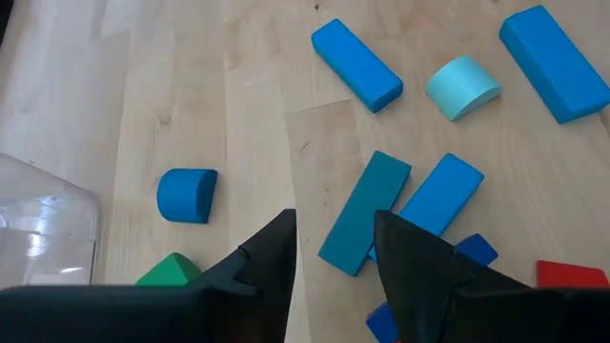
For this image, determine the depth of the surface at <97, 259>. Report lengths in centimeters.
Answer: around 21.9cm
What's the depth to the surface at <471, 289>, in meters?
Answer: around 0.057m
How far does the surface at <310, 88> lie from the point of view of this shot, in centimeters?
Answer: around 22.8cm
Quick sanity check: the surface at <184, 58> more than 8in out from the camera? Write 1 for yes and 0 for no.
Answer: 1
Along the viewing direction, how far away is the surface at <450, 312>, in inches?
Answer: around 2.4in
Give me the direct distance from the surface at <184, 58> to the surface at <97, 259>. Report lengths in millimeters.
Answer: around 172mm
